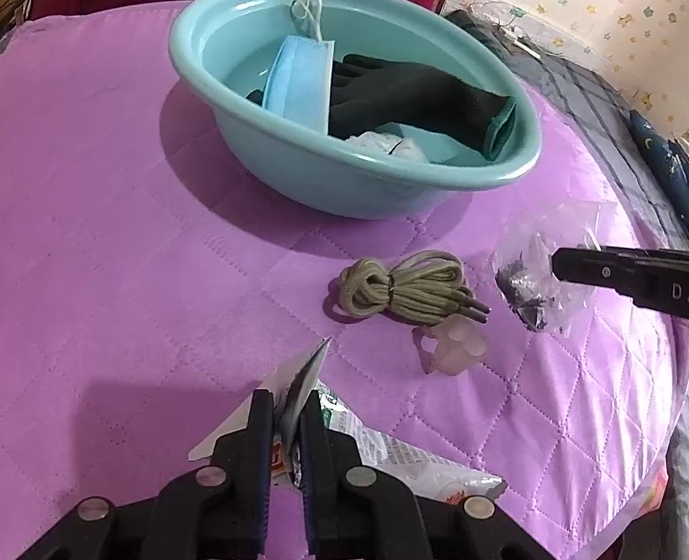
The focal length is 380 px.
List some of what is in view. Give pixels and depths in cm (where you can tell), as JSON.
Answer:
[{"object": "blue face mask", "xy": [298, 82], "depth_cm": 27.0}, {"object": "coiled olive cord", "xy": [403, 284]}, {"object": "purple cover", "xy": [39, 247], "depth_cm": 19.1}, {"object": "white printed packet", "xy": [400, 455]}, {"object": "green cuff", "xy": [500, 128], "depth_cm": 23.3}, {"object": "teal basin", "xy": [462, 173], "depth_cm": 18.1}]

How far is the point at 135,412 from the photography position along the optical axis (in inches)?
6.76

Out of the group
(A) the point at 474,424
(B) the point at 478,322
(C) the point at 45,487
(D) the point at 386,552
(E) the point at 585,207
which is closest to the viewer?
(D) the point at 386,552

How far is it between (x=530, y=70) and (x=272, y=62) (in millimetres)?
1189

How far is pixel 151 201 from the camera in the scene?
0.231 metres

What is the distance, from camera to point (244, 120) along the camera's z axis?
16.2 centimetres

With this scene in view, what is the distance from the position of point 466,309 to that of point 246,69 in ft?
0.850

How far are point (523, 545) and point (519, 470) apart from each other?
20.5 centimetres

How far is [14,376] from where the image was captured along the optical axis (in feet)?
0.501

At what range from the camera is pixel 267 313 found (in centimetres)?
22.1

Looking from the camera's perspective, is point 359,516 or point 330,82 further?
point 330,82

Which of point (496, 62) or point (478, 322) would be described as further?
point (496, 62)

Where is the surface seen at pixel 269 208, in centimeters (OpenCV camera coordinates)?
(-5.1, -4.9, 25.6)

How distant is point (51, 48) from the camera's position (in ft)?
0.906

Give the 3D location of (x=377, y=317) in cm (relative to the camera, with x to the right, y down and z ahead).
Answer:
(2.1, 2.4, 24.0)

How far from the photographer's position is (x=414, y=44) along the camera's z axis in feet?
1.040

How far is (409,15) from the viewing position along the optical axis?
30.4 centimetres

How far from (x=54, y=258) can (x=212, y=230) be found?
109mm
